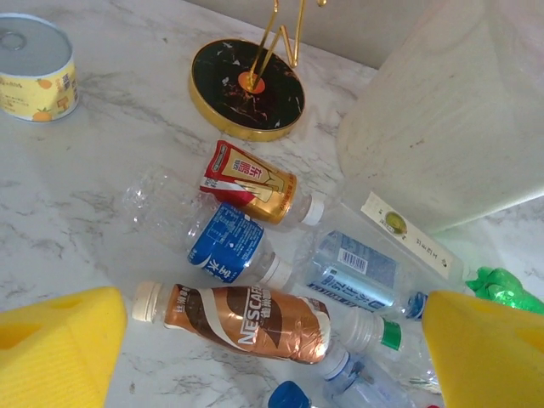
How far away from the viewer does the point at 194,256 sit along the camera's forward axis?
28.5cm

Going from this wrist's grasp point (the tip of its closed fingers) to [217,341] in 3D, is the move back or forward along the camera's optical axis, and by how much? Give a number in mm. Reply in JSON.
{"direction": "forward", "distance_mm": 175}

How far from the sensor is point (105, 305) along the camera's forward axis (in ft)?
0.28

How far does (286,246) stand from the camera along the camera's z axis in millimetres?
369

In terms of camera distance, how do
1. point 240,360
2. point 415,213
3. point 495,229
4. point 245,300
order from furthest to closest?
point 495,229
point 415,213
point 240,360
point 245,300

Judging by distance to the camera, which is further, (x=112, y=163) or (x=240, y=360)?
(x=112, y=163)

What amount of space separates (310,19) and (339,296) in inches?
16.86

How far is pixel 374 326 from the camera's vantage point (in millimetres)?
322

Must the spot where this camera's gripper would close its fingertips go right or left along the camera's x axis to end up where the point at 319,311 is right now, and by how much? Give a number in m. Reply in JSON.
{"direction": "right", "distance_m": 0.041}

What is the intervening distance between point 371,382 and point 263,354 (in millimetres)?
102

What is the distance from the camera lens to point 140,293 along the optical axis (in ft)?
0.89

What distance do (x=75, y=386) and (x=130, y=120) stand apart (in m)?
0.34

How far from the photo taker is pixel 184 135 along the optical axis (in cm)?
38.2

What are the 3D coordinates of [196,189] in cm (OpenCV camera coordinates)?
(-7.3, -1.2, 32.7)

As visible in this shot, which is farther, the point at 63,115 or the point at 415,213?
the point at 415,213

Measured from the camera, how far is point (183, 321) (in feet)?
0.88

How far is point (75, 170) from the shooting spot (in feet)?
1.05

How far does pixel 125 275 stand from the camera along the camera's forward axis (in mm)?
297

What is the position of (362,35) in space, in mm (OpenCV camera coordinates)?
(153, -279, 552)

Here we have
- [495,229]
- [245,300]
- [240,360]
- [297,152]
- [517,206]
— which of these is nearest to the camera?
[245,300]

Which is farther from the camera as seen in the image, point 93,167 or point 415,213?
point 415,213

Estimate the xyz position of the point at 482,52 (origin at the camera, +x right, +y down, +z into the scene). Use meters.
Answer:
(0.165, -0.117, 0.257)

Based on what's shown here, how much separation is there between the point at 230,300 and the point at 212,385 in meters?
0.08

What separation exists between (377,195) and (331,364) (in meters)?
0.18

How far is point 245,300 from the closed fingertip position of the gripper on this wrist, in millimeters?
186

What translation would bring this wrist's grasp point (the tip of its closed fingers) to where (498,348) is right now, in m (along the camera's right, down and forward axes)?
(0.044, -0.001, -0.030)

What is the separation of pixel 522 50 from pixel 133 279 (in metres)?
0.36
